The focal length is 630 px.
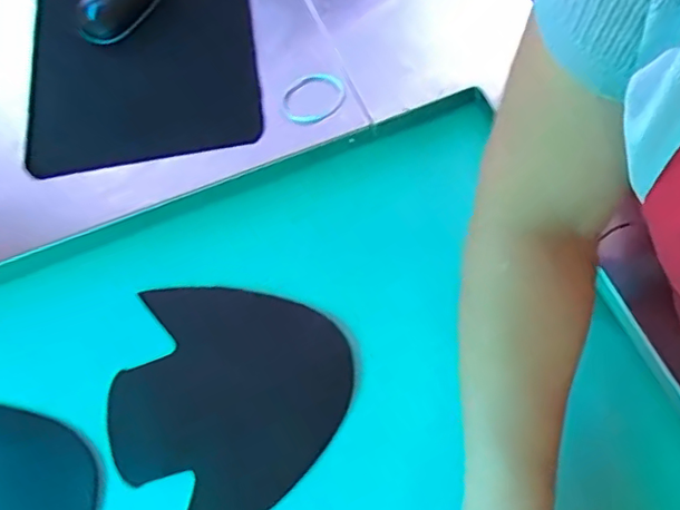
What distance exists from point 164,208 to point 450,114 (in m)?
0.268

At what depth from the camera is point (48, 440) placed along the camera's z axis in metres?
0.500

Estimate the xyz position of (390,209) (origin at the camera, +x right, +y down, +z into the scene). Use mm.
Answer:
(46, -40, 558)

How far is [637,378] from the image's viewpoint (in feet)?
1.490

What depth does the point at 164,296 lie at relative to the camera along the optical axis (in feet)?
1.750

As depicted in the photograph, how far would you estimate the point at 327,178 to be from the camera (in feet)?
1.867

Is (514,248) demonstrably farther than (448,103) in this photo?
No

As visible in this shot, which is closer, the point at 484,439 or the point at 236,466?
the point at 484,439

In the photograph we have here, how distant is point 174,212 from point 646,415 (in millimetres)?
414

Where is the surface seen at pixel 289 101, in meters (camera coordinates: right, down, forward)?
(-0.046, -0.140, 0.581)

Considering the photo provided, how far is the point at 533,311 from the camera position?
0.342m

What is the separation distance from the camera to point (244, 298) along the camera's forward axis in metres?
0.535

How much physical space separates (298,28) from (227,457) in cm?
40.7

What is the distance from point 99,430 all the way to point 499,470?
305 millimetres

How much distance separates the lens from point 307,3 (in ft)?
2.167

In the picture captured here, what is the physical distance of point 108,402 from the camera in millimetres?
503

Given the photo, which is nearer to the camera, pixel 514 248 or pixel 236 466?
pixel 514 248

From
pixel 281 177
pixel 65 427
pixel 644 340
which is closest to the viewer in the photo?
pixel 644 340

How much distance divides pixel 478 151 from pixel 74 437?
40.7 centimetres

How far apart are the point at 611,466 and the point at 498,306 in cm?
19.6

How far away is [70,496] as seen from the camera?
1.562 feet

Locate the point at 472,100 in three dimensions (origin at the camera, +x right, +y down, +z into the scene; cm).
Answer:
(12.2, -14.3, 57.3)

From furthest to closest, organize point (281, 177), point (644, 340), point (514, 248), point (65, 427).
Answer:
point (281, 177) → point (65, 427) → point (644, 340) → point (514, 248)
